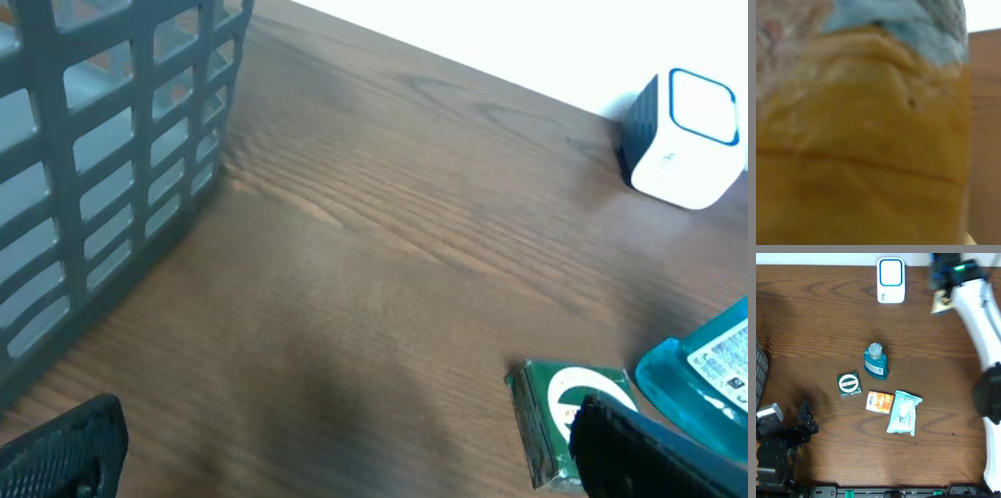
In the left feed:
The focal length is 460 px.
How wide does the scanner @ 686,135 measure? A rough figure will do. Around 13 cm.
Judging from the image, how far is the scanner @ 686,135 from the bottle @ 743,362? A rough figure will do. Around 27 cm.
